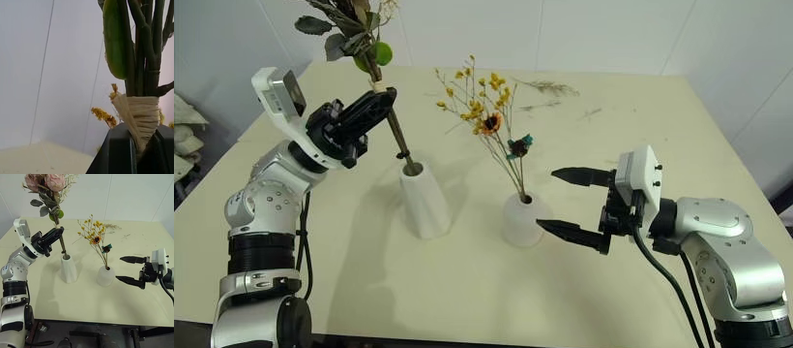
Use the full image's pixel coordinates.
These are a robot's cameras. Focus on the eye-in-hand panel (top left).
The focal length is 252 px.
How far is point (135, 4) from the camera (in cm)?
8.9
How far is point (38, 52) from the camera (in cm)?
68.9
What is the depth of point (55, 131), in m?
0.801
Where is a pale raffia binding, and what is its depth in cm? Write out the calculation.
Pixel: (137, 118)
Endpoints: (126, 124), (159, 109)
Size in the image = √((159 − 126)² + (124 − 109)²) = 36 px
Real size ≈ 1.2 cm
Depth = focal length × real size ÷ size in the image = 252 × 1.2 ÷ 36 = 8.4 cm
